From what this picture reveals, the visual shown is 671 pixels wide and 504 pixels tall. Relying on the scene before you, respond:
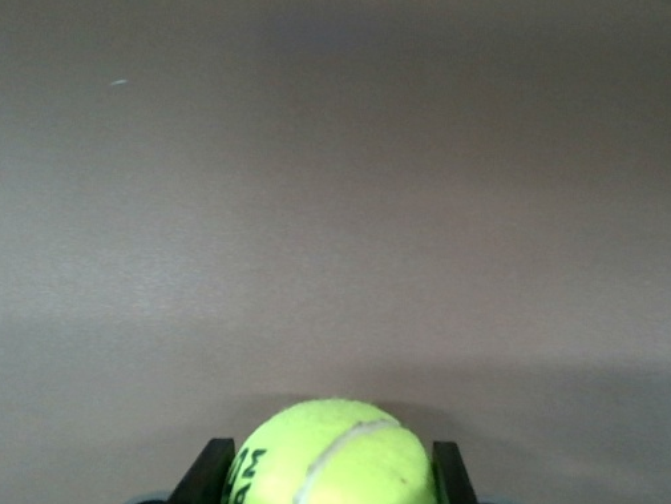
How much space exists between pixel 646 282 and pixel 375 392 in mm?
103

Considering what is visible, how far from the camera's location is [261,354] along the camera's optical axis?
182 mm

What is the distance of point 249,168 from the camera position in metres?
0.193

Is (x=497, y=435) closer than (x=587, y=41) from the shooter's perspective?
Yes

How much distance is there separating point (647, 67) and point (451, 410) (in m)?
0.145

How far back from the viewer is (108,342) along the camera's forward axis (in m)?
0.187

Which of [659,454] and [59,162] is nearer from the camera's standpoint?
[659,454]

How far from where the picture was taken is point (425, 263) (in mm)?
181

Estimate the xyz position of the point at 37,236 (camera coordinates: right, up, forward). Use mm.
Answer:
(-110, 6, 197)

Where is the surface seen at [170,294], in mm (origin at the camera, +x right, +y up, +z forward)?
(-59, -15, 188)

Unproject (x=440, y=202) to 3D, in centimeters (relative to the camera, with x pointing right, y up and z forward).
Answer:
(3.8, 1.8, 18.5)

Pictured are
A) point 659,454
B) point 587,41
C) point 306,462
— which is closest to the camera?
point 306,462

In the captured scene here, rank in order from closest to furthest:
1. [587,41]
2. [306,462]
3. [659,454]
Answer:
[306,462] < [659,454] < [587,41]

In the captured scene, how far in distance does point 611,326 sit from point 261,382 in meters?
0.124

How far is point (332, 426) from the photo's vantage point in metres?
0.142

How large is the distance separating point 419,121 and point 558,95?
0.053 m

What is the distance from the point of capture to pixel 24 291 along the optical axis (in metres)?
0.194

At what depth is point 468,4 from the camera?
19.7 centimetres

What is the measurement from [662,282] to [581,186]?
44 millimetres

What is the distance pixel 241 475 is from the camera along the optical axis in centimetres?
13.5

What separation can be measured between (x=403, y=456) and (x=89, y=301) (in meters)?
0.126

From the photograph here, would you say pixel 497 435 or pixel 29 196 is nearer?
pixel 497 435

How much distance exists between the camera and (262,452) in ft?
0.452
